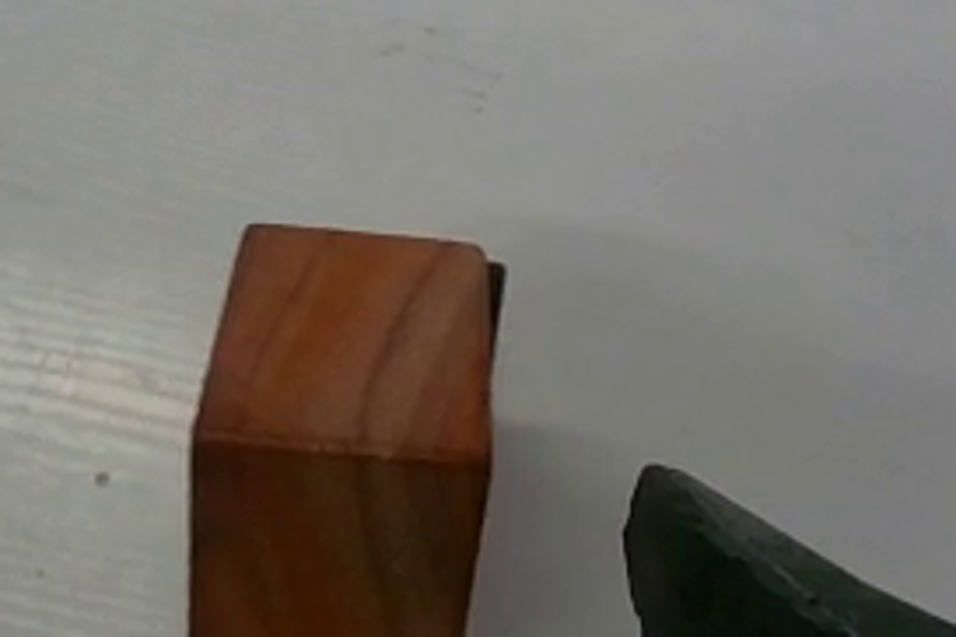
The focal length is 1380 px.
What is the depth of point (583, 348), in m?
0.28
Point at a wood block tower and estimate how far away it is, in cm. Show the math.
Pixel: (341, 582)
Edge pixels: (190, 482), (483, 512)
Apparent size = √((483 − 190)² + (512 − 482)²) = 295 px
True size ≈ 3.0 cm
Depth = focal length × true size / apparent size = 1380 × 3.0 / 295 = 14.0 cm
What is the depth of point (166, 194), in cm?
29.4
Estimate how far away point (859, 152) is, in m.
0.29
